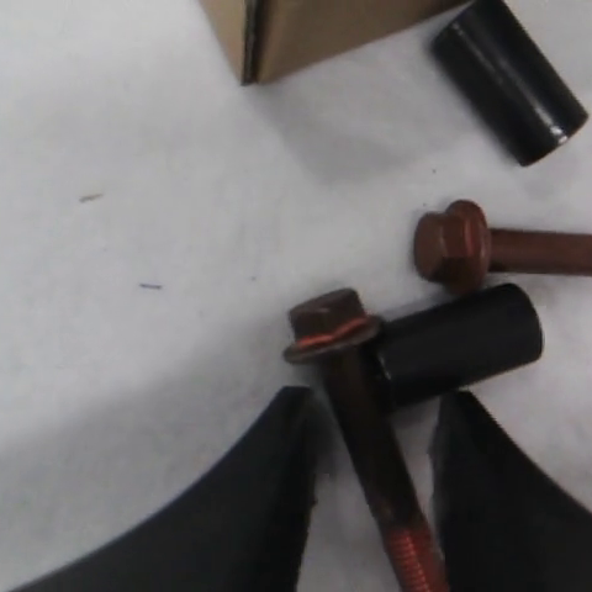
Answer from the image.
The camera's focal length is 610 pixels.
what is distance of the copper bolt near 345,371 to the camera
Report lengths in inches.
4 inches
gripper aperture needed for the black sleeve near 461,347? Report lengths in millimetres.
17 millimetres
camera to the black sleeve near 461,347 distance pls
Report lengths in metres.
0.12 metres
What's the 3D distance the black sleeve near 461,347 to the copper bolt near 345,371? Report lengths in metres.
0.02 metres
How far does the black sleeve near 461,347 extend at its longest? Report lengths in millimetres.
35 millimetres
